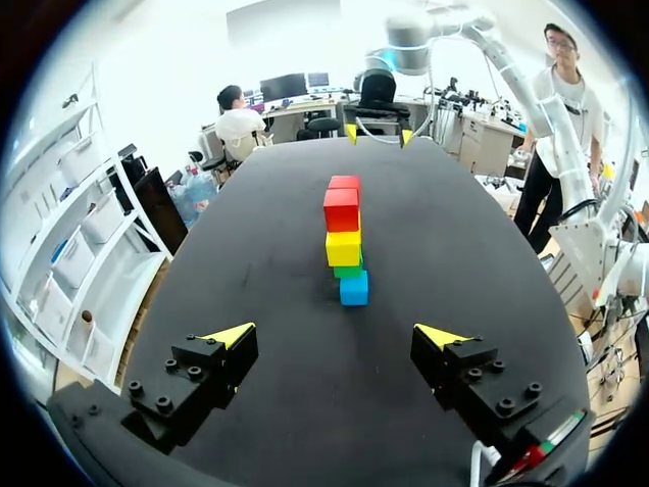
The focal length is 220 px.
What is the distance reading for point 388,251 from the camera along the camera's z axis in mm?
299

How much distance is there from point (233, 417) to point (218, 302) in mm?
155

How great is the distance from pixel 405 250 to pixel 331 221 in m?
0.154

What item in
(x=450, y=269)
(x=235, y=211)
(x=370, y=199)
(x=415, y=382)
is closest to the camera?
(x=415, y=382)

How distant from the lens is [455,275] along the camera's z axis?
251 millimetres

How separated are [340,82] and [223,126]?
1601mm

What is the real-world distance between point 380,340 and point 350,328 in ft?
0.117

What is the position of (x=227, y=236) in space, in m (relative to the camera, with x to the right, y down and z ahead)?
(-0.181, -0.014, 0.370)

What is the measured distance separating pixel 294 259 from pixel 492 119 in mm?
2411

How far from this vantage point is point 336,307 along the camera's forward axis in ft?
0.797

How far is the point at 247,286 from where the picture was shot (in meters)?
0.280

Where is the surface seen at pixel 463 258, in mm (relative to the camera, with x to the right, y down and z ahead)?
(206, 22, 270)

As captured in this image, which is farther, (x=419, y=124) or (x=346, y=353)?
(x=419, y=124)

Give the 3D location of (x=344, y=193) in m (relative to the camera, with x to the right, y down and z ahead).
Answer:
(0.018, -0.047, 0.198)

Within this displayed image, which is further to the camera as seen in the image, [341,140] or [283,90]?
[283,90]

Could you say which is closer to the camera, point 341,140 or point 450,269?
point 450,269

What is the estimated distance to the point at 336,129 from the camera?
1908mm

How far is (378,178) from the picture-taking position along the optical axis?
468mm

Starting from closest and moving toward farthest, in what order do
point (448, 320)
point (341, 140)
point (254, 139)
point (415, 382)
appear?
point (415, 382) < point (448, 320) < point (341, 140) < point (254, 139)

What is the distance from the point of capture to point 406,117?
358 mm

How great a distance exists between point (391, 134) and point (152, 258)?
9.985 feet

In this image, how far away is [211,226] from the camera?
0.403 meters

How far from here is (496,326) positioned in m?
0.185
